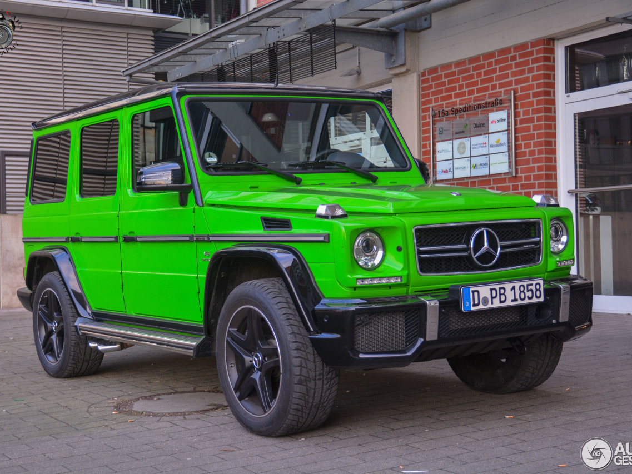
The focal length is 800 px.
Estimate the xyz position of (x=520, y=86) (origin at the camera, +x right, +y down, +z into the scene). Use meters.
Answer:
(2.41, -1.78, 9.41)

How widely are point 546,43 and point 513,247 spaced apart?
216 inches

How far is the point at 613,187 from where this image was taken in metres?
8.86

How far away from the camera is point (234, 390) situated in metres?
4.49

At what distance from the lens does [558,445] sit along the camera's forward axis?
13.0 ft

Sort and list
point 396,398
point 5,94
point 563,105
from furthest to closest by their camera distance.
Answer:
point 5,94 > point 563,105 > point 396,398

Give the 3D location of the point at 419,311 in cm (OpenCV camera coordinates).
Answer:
(51, 36, 390)

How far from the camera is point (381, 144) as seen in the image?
5717mm

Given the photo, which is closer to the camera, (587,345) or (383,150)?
(383,150)

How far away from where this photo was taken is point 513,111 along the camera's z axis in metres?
9.46

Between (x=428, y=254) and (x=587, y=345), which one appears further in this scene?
(x=587, y=345)

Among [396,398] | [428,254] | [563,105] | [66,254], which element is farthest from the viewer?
[563,105]

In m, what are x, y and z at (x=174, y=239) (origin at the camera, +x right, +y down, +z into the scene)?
(-0.90, 0.02, 5.03)

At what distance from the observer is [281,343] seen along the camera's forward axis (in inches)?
158

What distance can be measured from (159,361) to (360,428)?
3.24 meters

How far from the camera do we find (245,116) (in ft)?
17.2

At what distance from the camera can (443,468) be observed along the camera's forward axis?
3.67 m

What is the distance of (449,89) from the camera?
1032 centimetres

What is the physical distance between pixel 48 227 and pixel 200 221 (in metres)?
2.45

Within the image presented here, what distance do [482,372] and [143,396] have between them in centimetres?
237

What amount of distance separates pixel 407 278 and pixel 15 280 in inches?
371

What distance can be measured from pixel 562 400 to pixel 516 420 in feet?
1.97
